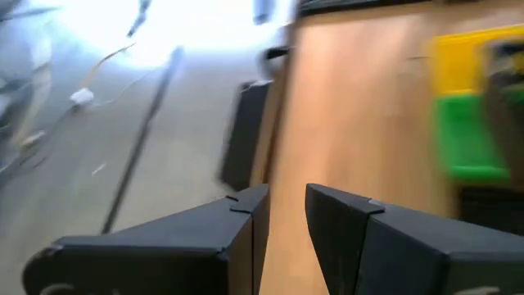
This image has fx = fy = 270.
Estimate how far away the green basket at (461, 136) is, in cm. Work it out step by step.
Real size ≈ 14.0 cm
Edge pixels: (447, 96), (481, 182)
Size in the image = √((481 − 447)² + (182 − 96)²) = 92 px
Distance = focal length × real size / size in the image = 270 × 14.0 / 92 = 41.1 cm
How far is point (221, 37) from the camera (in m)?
2.346
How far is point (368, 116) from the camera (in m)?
0.549
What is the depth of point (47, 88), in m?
2.776
